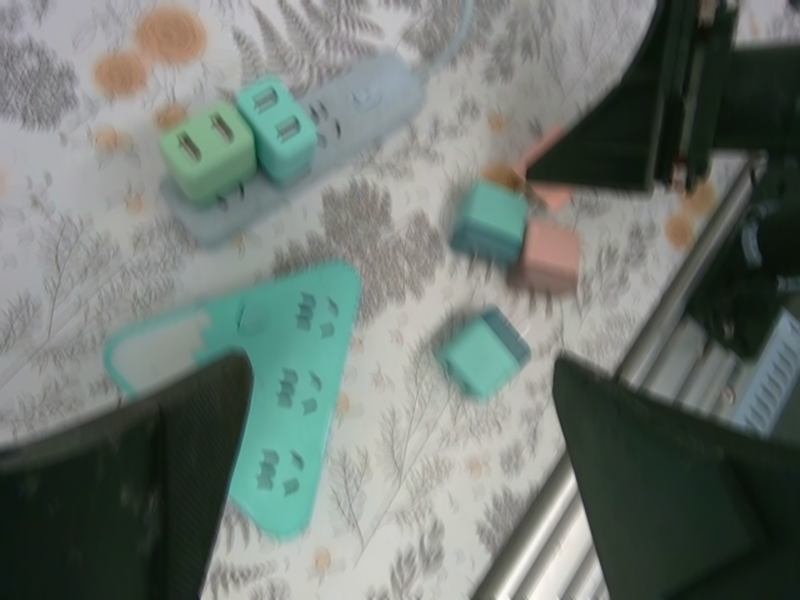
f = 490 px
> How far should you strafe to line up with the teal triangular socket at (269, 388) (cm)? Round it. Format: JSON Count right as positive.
{"right_cm": -7}
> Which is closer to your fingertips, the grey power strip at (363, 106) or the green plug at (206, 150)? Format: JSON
{"estimate": "green plug"}
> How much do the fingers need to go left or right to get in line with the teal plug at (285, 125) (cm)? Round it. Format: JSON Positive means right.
{"right_cm": -6}
